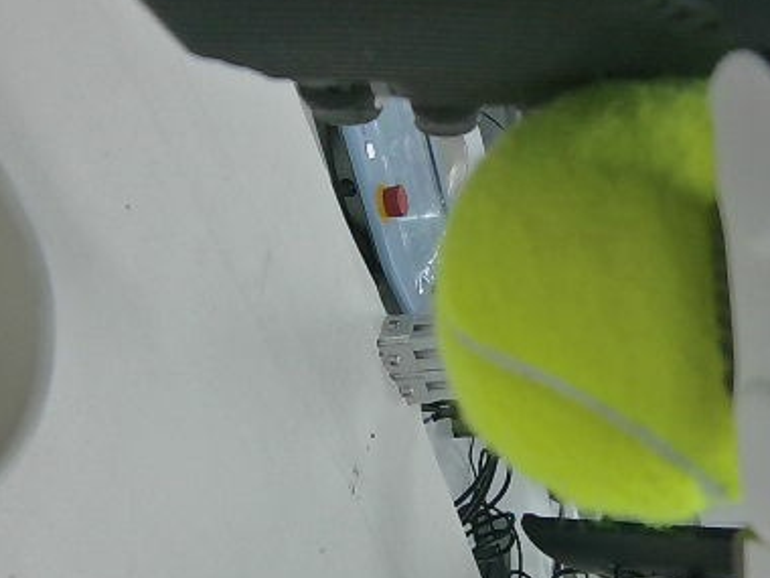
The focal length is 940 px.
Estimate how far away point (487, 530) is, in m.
1.019
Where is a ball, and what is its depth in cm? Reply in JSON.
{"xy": [588, 303], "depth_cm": 10.5}
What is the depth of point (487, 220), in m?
0.110
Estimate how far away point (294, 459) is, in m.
0.545
